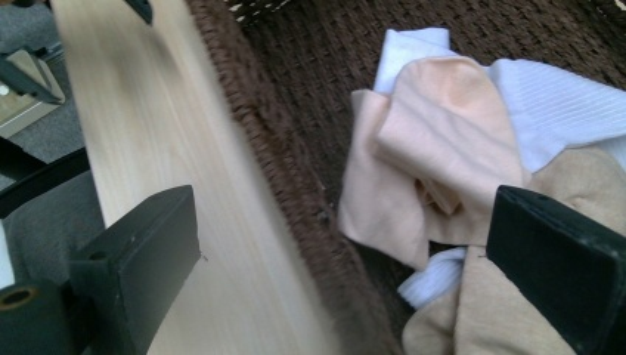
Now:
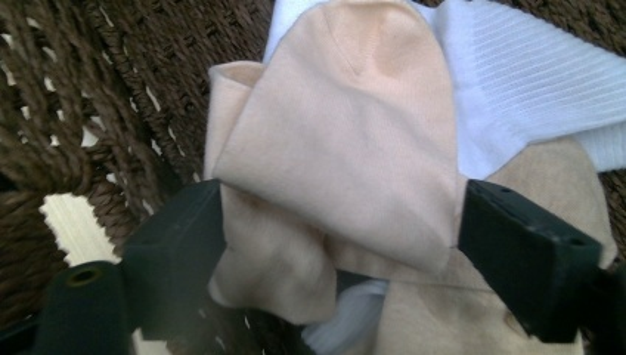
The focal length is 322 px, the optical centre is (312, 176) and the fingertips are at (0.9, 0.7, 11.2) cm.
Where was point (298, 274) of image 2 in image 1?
[407, 225]
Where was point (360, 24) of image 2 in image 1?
[439, 73]
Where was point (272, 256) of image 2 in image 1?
[390, 209]
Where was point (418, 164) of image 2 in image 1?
[493, 150]
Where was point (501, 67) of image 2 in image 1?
[540, 99]
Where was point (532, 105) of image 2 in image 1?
[566, 123]
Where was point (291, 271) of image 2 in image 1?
[402, 222]
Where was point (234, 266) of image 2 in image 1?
[365, 211]
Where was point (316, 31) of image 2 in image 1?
[413, 76]
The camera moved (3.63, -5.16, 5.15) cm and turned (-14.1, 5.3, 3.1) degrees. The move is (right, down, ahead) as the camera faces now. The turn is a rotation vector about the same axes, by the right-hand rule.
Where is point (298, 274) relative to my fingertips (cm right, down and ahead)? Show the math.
Same point in image 1: (407, 225)
Lens distortion: small
With the camera's turn undone = (407, 225) rotated by (14.1, -5.3, -3.1) degrees = (375, 141)
Disparity in y = 141 − 274 = -133 px
Pixels from centre = 141 − 176 = -35 px
Depth = (focal length × move down − pixels from centre × move ahead) ÷ disparity = (322 × (-5.16) − (-35) × 5.15) ÷ (-133) = (-1661.52 − (-180.25)) ÷ (-133) = -1481.27 ÷ (-133) = 11.1 cm
Right of the camera = (x − centre x) × depth ÷ focal length = (298 − 312) × 11.1 ÷ 322 = -0.5 cm
Down from the camera = (y − centre y) × depth ÷ focal length = (274 − 176) × 11.1 ÷ 322 = 3.4 cm
Offset = (right, down, depth) − fingertips = (-0.5, 3.4, 11.1) − (0.9, 0.7, 11.2) = (-1.4, 2.7, -0.1) cm
Between the fingers? no
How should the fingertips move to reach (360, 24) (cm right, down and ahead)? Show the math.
Same point in image 1: (439, 73)
Lens distortion: small
With the camera's turn undone = (439, 73) rotated by (14.1, -5.3, -3.1) degrees = (410, -25)
Disparity in x = 410 − 360 = 50 px
Pixels from centre = 410 − 312 = 98 px
Depth = (focal length × move right − pixels from centre × move ahead) ÷ disparity = (322 × 3.63 − 98 × 5.15) ÷ 50 = (1168.86 − 504.7) ÷ 50 = 664.16 ÷ 50 = 13.3 cm
Right of the camera = (x − centre x) × depth ÷ focal length = (360 − 312) × 13.3 ÷ 322 = 2.0 cm
Down from the camera = (y − centre y) × depth ÷ focal length = (24 − 176) × 13.3 ÷ 322 = -6.3 cm
Offset = (right, down, depth) − fingertips = (2.0, -6.3, 13.3) − (0.9, 0.7, 11.2) = (1.1, -7.0, 2.1) cm
Between the fingers? no
